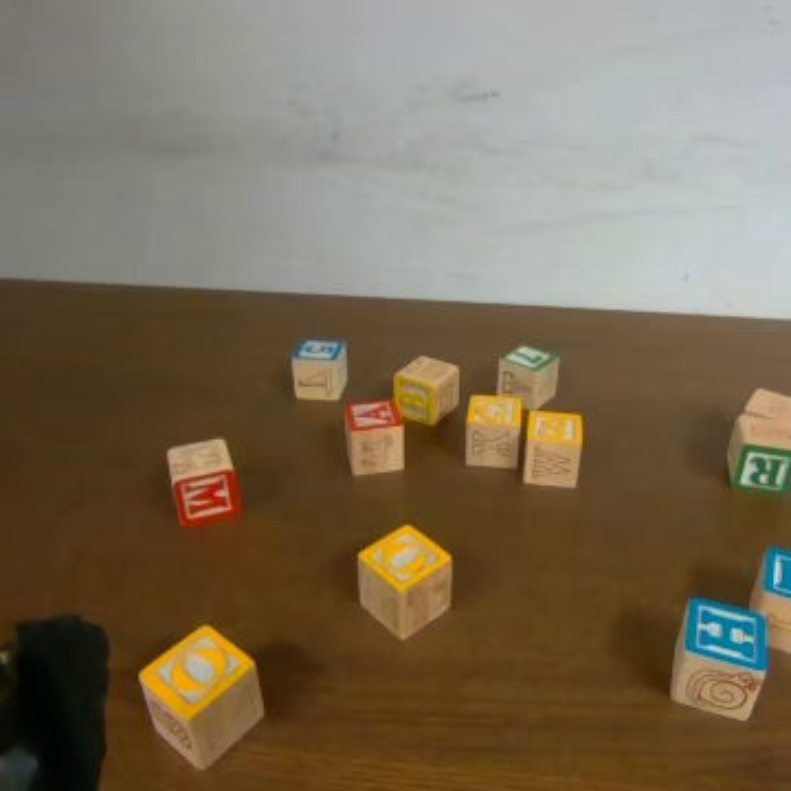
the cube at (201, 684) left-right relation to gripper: Left.
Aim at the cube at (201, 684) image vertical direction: Down.
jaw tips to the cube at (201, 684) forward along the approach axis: 11 centimetres.
